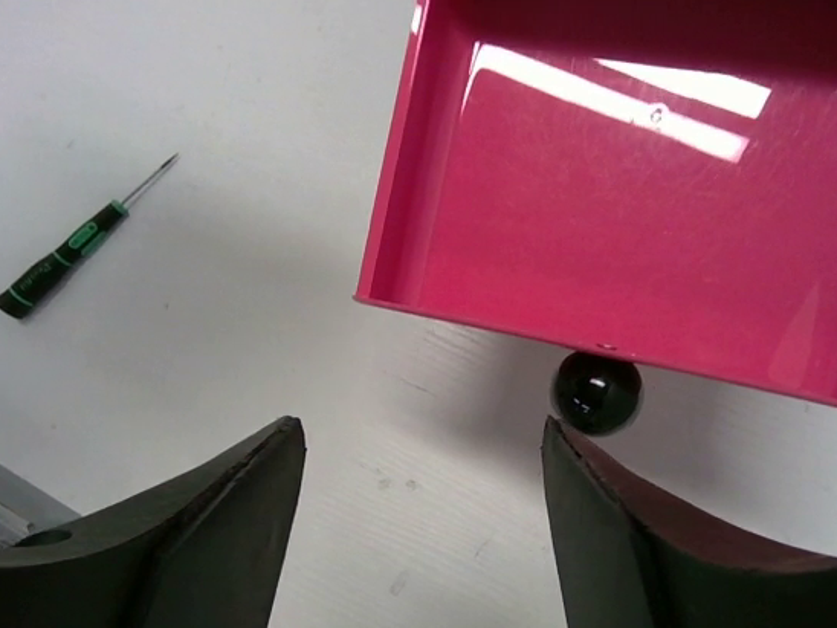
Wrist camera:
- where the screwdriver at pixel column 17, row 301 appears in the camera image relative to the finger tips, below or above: above
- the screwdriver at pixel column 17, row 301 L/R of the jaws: left
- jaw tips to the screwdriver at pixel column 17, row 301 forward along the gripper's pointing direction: 18.4 cm
